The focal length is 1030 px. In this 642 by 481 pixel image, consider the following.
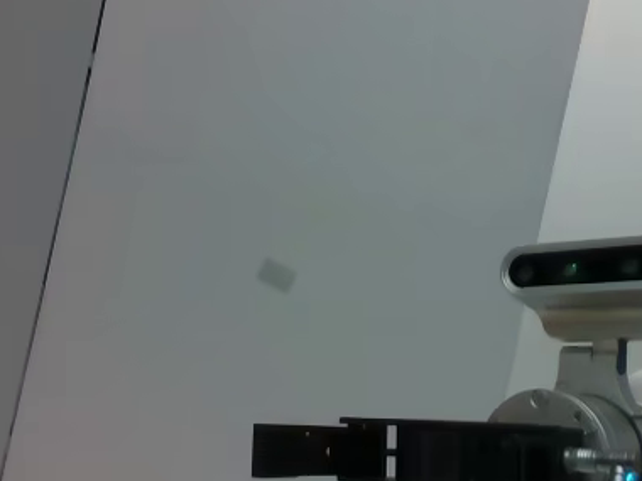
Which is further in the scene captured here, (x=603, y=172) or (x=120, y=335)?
(x=603, y=172)

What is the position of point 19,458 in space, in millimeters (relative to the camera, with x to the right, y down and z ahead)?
(-256, 186, 868)

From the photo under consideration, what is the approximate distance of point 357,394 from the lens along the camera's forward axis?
0.831 meters

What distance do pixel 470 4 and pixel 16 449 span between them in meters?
0.528

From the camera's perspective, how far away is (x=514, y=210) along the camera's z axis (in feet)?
2.699

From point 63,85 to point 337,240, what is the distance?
256 millimetres

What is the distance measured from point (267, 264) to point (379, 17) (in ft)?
0.722

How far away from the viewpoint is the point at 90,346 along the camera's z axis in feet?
2.842

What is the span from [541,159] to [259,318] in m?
0.260

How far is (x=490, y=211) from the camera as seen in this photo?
2.707 feet

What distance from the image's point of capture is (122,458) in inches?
33.68

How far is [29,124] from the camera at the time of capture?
2.623 ft

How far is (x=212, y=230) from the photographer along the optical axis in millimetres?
857

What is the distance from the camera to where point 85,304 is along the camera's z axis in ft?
2.852

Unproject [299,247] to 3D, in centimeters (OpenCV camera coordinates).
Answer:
(-1.7, 0.6, 84.5)

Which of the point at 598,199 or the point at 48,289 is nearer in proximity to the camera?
the point at 48,289

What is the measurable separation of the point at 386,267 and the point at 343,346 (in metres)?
0.073

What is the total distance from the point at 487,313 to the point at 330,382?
138 millimetres

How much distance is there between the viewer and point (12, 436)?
869mm

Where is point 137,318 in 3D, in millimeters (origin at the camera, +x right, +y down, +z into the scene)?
(-155, 66, 862)

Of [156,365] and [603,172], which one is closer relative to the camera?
[156,365]
